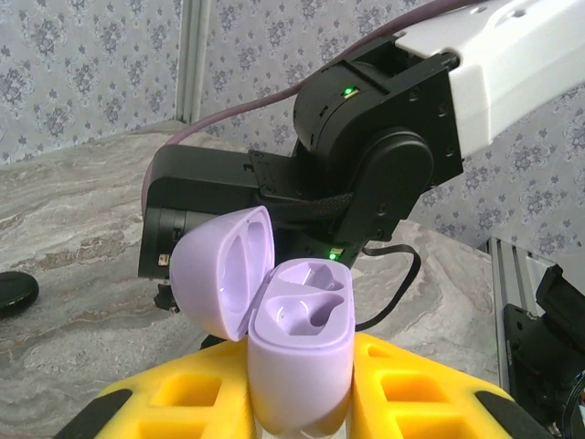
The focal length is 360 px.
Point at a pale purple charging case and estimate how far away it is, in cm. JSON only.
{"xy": [293, 308], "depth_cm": 7.7}
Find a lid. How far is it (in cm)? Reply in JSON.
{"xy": [222, 261], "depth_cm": 6.6}
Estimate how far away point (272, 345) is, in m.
0.061
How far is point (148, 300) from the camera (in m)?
0.380
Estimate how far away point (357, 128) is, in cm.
15.2
